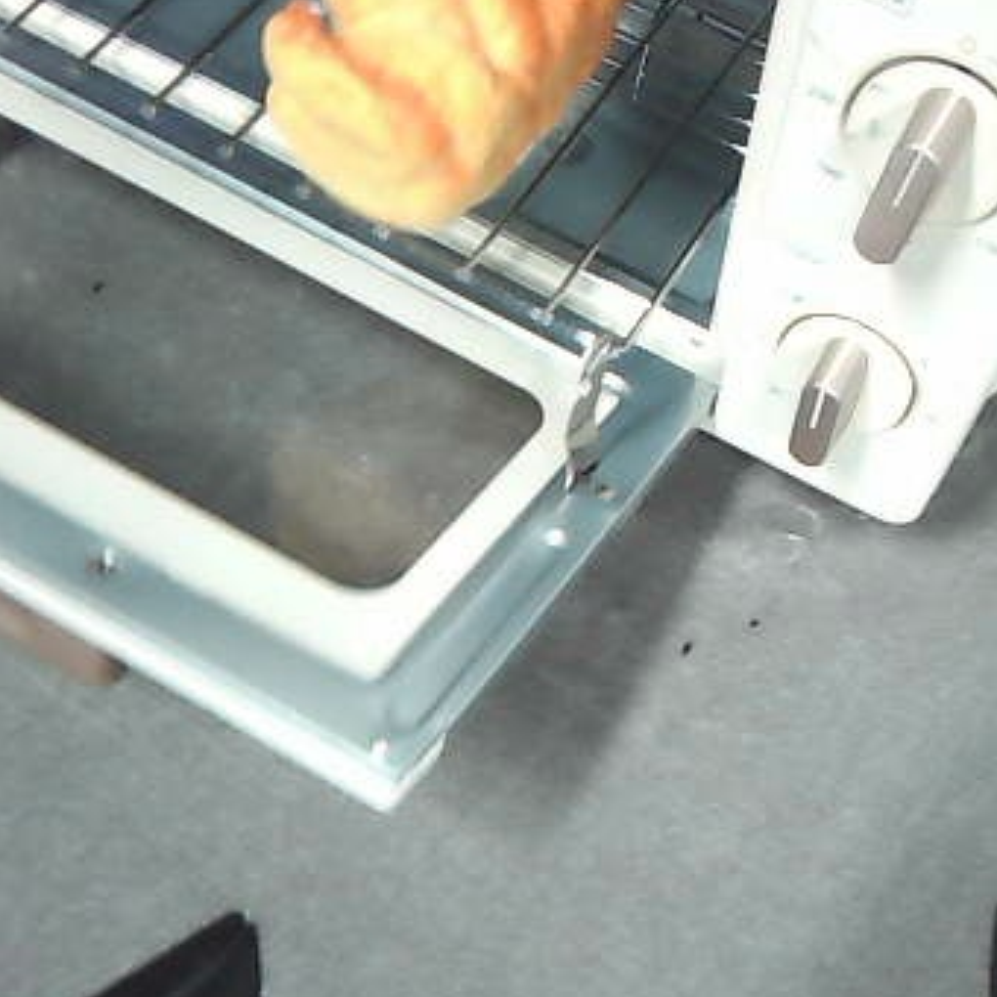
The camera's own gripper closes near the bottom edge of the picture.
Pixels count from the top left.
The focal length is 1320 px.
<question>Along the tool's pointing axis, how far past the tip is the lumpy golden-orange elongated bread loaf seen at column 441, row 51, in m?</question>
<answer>0.227 m</answer>
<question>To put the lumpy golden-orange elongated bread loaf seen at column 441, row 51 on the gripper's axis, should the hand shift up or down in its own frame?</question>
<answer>Up</answer>
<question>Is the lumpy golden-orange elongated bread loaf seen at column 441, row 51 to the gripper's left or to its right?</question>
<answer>Left</answer>
